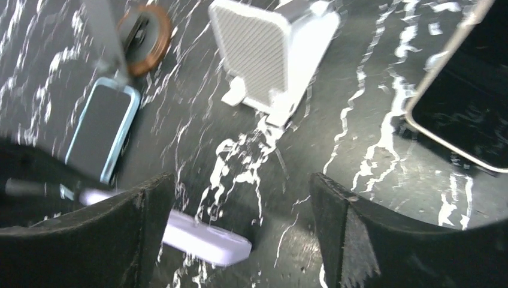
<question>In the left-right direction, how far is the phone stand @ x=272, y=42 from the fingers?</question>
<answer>Right 21 mm.</answer>
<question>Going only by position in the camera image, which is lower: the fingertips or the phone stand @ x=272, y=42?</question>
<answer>The fingertips.</answer>
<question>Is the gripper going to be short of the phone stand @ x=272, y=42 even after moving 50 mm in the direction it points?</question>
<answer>Yes.</answer>
